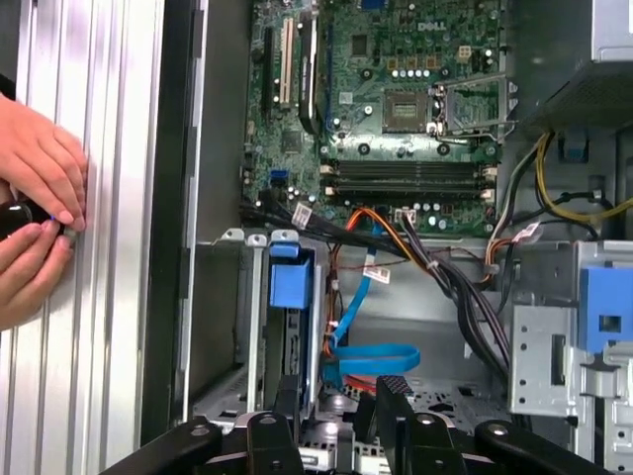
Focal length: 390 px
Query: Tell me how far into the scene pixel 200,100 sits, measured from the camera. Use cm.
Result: Close to 24.7 centimetres.
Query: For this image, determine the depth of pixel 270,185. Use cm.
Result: Looks like 39.2 centimetres.
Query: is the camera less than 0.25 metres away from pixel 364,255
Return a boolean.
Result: false
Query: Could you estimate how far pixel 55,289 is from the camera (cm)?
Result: Close to 44.4 centimetres.
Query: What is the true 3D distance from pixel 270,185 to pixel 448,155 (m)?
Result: roughly 0.174 metres
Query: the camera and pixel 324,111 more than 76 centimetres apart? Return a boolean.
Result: false
